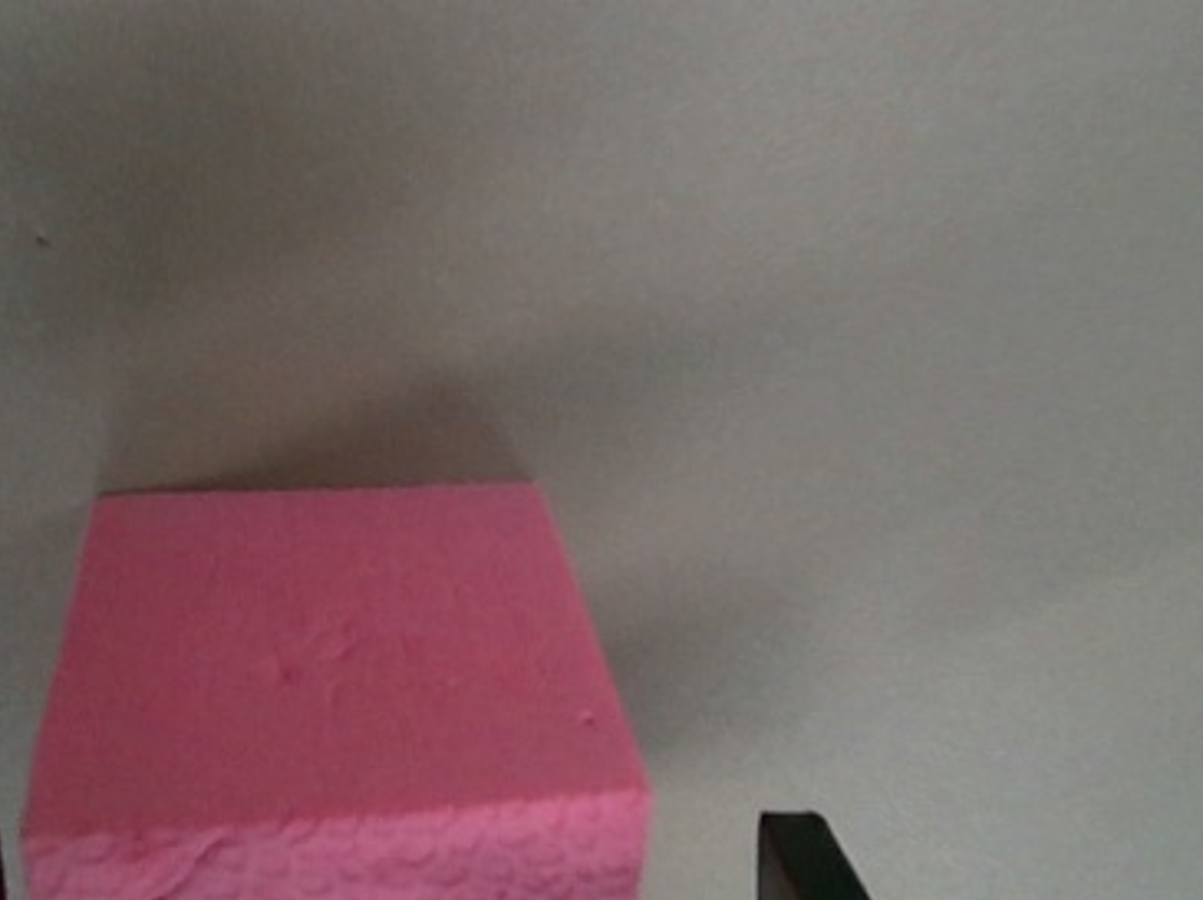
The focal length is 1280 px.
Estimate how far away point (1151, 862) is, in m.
0.225
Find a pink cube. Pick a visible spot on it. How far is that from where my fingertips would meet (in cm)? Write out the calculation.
Where the fingertips would meet: at (382, 839), depth ~ 16.4 cm
Pink cube: at (337, 815), depth ~ 11.3 cm
Ahead = object depth - fingertip depth = 11.3 - 16.4 = -5.1 cm
Right of the fingertips ~ -0.1 cm
Down from the fingertips ~ -2.1 cm
Total distance = sqrt(ahead**2 + right**2 + down**2) = sqrt((-5.1)**2 + (-0.1)**2 + (-2.1)**2) = 5.5 cm
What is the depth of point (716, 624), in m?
0.186
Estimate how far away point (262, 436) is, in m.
0.161
